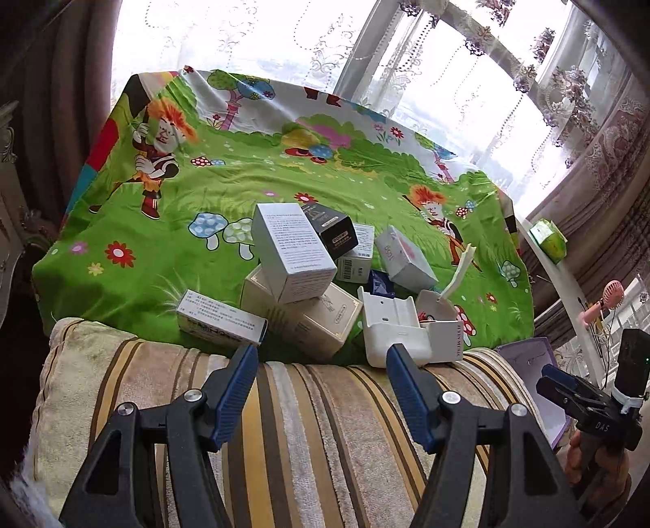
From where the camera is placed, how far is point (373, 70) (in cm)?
48.8

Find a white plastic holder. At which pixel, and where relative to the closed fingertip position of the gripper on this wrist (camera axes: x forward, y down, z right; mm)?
(396, 331), offset (74, 9, 65)

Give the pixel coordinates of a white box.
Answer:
(293, 251)

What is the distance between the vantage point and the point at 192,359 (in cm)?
14.7

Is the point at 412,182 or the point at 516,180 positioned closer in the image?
the point at 412,182

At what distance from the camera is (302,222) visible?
20.8 cm

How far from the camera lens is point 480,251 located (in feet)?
1.593

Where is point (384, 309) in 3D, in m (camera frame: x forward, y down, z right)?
(0.250, 0.029, 0.065)

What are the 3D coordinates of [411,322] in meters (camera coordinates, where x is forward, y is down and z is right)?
(0.246, 0.043, 0.094)

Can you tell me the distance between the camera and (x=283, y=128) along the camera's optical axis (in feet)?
1.569

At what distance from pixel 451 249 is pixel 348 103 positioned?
1.493ft

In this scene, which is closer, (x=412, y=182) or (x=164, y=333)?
(x=164, y=333)

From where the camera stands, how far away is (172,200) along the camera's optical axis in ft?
0.913

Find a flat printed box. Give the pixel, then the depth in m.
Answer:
(219, 319), 0.181 m

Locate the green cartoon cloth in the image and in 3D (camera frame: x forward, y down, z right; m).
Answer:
[228, 190], at (0.335, -0.133, -0.137)

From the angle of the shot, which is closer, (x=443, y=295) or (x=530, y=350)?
(x=443, y=295)

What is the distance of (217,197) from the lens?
318 mm

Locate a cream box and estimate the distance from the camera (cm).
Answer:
(309, 321), 19.4 cm

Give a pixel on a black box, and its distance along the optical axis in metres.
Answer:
(329, 229), 0.244 metres

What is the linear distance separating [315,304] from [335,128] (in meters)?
0.513

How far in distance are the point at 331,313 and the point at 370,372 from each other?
5.9cm

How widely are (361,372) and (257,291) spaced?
0.108m

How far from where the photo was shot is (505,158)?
0.644 meters
